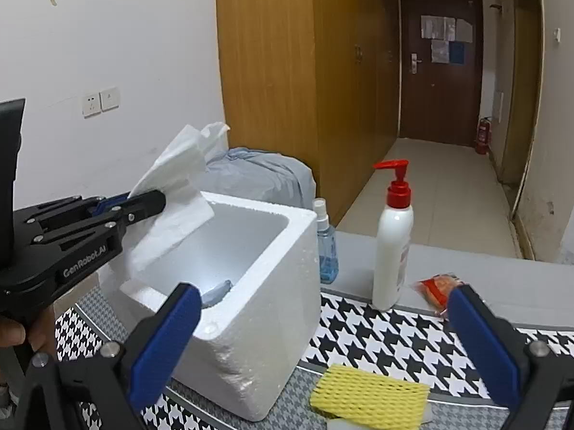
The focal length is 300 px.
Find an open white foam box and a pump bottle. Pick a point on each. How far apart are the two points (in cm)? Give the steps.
Open white foam box: at (246, 297), depth ≈ 19.1 cm
Pump bottle: at (393, 254), depth ≈ 32.8 cm
Difference across the image ≈ 13.4 cm
Depth difference = 32.8 − 19.1 = 13.7 cm
Total distance = √(difference across the image² + depth difference²) = √(13.4² + 13.7²) = 19.2 cm
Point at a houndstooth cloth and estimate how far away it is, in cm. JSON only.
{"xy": [400, 344], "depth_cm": 32.0}
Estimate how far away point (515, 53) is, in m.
1.899
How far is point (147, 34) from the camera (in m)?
0.970
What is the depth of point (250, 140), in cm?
160.3
